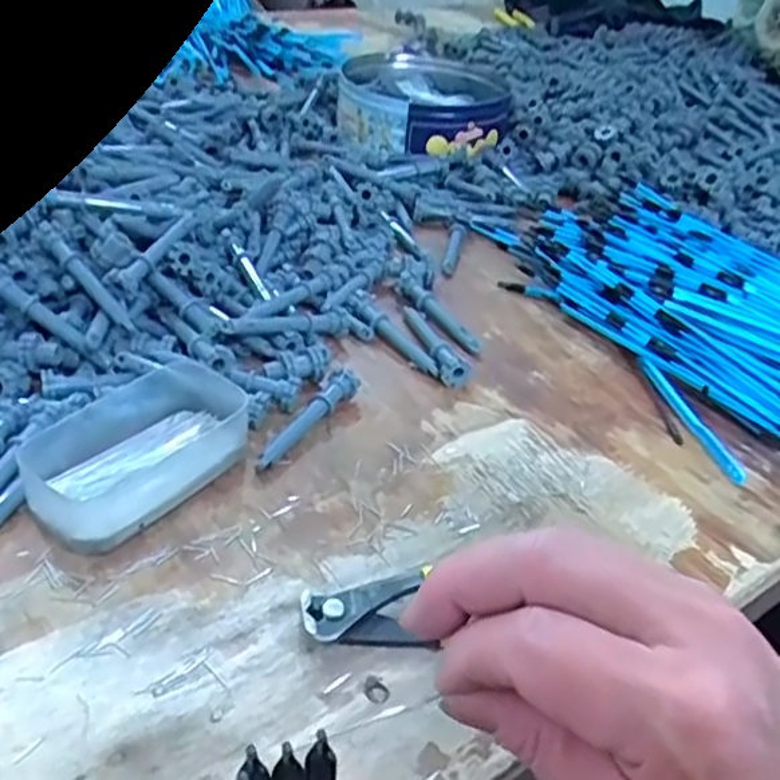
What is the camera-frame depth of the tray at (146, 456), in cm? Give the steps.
Edges: (32, 514), (246, 393)
Actual size across the view ≈ 13.3 cm
Size in pixels = sqrt((246 - 32)^2 + (514 - 393)^2) = 246 px
Focal length ≈ 810 px
Distance = focal length * actual size / size in pixels = 810 * 13.3 / 246 = 43.8 cm
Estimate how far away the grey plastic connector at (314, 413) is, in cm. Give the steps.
Edges: (257, 470), (353, 374)
Actual size across the view ≈ 8.1 cm
Size in pixels = sqrt((353 - 257)^2 + (470 - 374)^2) = 136 px
Distance = focal length * actual size / size in pixels = 810 * 8.1 / 136 = 48.2 cm
